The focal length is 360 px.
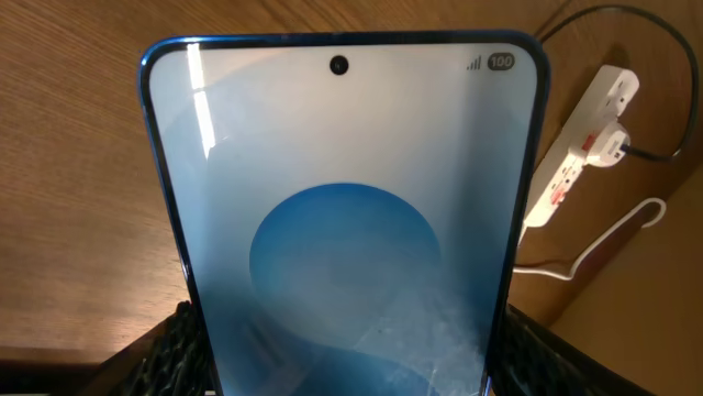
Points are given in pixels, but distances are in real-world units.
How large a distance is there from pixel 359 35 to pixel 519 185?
42 mm

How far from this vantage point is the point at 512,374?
0.081m

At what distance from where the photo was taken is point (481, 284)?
8.0 centimetres

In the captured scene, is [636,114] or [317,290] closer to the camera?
[317,290]

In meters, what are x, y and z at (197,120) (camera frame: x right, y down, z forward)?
(-0.029, -0.015, 0.067)

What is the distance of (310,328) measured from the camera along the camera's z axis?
86 millimetres

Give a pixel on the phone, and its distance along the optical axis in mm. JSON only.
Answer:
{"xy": [345, 220], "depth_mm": 76}

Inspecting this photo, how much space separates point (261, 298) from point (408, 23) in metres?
0.257

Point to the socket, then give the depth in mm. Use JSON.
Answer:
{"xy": [577, 160], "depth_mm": 431}

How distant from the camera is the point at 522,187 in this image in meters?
0.071

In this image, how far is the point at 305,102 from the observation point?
0.066 meters

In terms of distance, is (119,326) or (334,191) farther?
(119,326)

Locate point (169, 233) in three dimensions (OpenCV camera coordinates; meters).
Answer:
(-0.140, 0.027, 0.273)

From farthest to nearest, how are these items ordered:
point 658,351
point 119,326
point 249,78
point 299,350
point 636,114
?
point 658,351 > point 636,114 > point 119,326 > point 299,350 > point 249,78

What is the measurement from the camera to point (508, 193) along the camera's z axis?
72 mm

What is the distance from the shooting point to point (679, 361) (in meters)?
0.623

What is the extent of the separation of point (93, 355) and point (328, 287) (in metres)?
0.323

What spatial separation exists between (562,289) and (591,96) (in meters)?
0.444

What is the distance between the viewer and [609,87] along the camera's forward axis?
1.297ft
